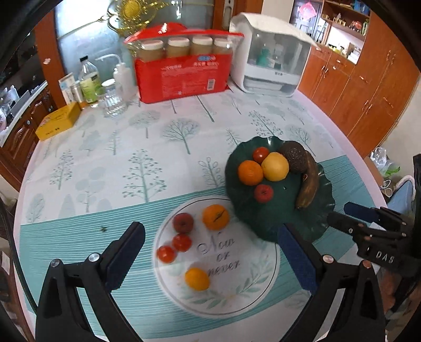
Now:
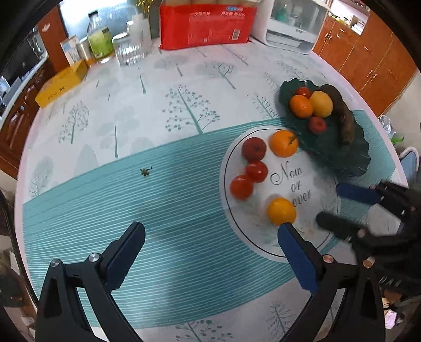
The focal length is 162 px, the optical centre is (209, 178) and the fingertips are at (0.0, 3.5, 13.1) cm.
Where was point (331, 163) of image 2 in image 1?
[274, 233]
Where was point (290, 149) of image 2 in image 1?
[219, 223]
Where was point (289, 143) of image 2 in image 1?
[215, 219]
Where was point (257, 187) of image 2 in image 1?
[181, 255]
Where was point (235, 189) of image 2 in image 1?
[158, 255]
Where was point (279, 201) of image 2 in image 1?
[192, 271]
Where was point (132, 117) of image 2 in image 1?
[101, 178]
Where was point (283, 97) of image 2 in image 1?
[233, 162]
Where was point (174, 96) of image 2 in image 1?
[135, 162]
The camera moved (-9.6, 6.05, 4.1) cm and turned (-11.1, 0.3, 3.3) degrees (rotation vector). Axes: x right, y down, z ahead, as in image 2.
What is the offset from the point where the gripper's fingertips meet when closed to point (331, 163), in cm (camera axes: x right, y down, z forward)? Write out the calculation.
Match in image 1: (274, 233)
Lens distortion: too large to triangulate
Depth by eye ≈ 20.0 cm
Right of the camera ≈ 19.2 cm
Down from the camera ≈ -2.3 cm
From the fingertips = (right, down, depth) - fingertips = (19.2, -2.3, 20.0) - (0.0, 3.5, 13.1) = (19.2, -5.8, 6.9) cm
Between the fingers? no
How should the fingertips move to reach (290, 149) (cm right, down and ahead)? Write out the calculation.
Match in image 1: (219, 223)
Lens distortion: too large to triangulate
Depth by eye ≈ 19.4 cm
Right of the camera ≈ 10.8 cm
Down from the camera ≈ -3.9 cm
From the fingertips = (right, down, depth) - fingertips = (10.8, -3.9, 19.4) - (0.0, 3.5, 13.1) = (10.8, -7.4, 6.3) cm
Between the fingers? no
